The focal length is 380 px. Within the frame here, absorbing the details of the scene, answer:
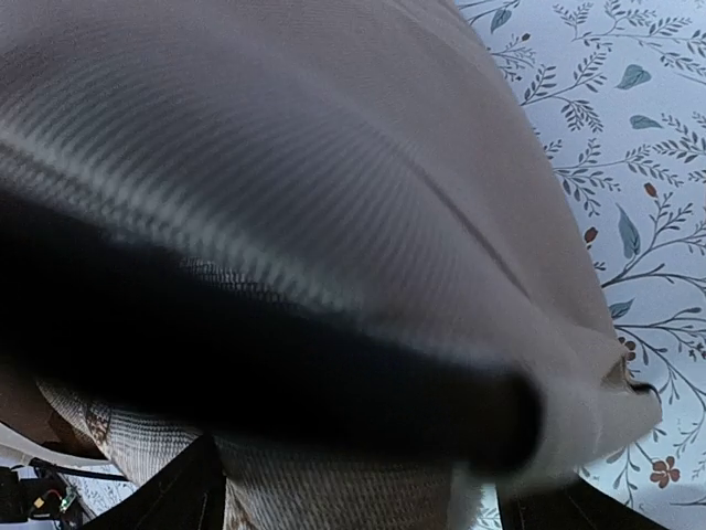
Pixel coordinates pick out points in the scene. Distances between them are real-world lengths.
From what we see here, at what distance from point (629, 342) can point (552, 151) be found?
4.87 inches

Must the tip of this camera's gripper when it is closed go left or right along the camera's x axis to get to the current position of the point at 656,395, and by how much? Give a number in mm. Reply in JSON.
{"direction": "right", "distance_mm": 161}

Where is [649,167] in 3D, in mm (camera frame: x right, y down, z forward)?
(179, -58, 175)

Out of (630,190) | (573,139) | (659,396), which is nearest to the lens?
(659,396)

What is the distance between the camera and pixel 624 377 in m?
0.158

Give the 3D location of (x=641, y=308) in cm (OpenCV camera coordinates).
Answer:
(15.7, 2.5, 16.4)

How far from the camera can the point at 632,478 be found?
141 mm

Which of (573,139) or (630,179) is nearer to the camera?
(630,179)

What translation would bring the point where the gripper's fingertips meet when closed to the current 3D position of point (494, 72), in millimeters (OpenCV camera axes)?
(95, -184, 131)

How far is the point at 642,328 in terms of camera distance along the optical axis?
0.528 ft

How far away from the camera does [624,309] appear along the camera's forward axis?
0.552ft

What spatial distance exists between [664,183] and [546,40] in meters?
0.139

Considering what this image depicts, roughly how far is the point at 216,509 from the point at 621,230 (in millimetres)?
230

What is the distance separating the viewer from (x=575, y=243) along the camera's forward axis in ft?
0.600

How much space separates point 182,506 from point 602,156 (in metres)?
0.259

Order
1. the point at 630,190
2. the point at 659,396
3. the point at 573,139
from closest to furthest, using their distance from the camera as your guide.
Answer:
the point at 659,396 < the point at 630,190 < the point at 573,139

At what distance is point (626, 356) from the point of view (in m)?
0.162

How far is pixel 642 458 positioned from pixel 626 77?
0.787 feet

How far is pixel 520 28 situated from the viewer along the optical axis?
237 mm

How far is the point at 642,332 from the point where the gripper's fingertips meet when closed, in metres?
0.169

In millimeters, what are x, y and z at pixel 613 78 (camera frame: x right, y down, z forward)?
(178, -127, 195)

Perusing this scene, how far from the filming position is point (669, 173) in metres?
0.168

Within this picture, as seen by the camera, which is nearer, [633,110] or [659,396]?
[659,396]

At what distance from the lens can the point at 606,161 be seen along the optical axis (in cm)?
19.0

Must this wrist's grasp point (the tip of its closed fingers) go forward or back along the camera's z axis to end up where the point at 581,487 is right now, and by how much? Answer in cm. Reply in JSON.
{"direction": "back", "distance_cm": 3.5}

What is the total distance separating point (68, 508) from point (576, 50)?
79.2 cm

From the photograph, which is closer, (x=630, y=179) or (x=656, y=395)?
(x=656, y=395)
